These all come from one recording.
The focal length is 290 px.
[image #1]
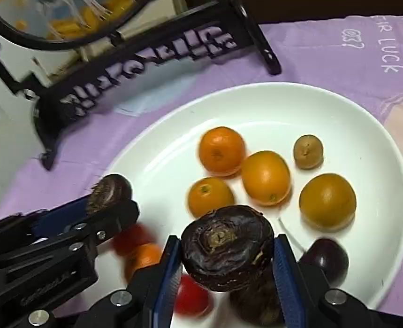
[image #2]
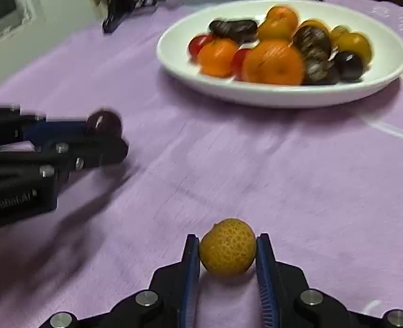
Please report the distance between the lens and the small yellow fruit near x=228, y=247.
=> 11.3 centimetres
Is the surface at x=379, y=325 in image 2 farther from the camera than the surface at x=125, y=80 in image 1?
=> no
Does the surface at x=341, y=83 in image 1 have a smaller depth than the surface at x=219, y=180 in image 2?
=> no
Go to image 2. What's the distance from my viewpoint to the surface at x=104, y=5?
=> 129.7 centimetres
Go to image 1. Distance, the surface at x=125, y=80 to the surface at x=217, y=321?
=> 36.7 centimetres
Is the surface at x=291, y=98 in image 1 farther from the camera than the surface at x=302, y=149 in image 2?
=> yes
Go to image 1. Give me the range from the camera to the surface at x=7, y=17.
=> 30.9 centimetres
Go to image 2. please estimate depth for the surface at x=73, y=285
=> 14.3 centimetres
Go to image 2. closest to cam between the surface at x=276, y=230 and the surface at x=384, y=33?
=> the surface at x=276, y=230
